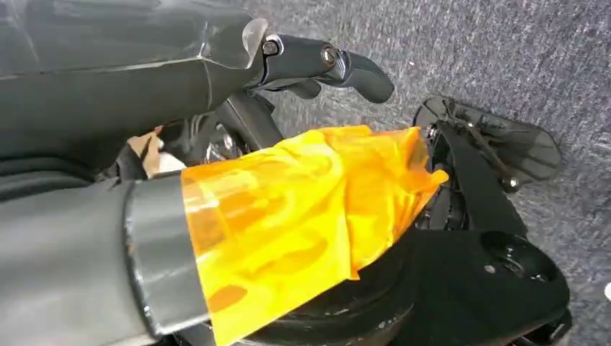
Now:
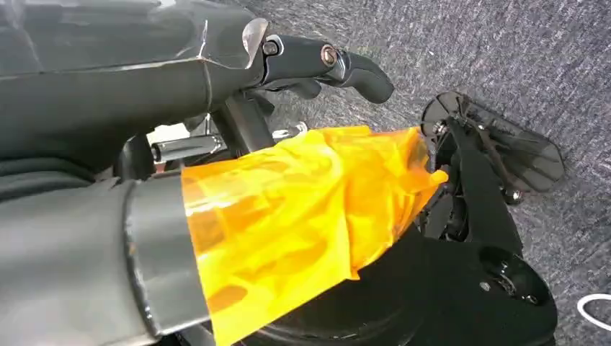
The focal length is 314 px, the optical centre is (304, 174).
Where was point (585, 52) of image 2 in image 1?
[556, 40]
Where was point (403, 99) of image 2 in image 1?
[392, 111]
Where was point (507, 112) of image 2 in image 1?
[494, 108]
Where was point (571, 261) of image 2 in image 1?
[589, 246]
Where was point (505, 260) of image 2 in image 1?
[509, 244]
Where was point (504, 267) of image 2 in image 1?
[510, 251]
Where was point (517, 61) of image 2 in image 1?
[494, 58]
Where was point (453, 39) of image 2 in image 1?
[430, 47]
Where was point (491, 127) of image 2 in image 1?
[480, 124]
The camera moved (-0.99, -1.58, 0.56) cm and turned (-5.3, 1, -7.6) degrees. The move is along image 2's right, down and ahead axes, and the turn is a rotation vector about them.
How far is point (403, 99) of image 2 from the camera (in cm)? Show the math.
Match in image 1: (392, 111)
Lens distortion: small
Without the rotation = (392, 111) rotated by (5.3, -1, 7.6) degrees = (398, 93)
Shift in y = 93 - 99 = -6 px, too small to triangulate
Estimated depth ≈ 65.1 cm
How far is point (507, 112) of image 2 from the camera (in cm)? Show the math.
Match in image 1: (494, 108)
Lens distortion: small
Without the rotation = (494, 108) rotated by (5.3, -1, 7.6) degrees = (499, 104)
Shift in x = 499 - 507 = -8 px, too small to triangulate
Estimated depth ≈ 52.6 cm
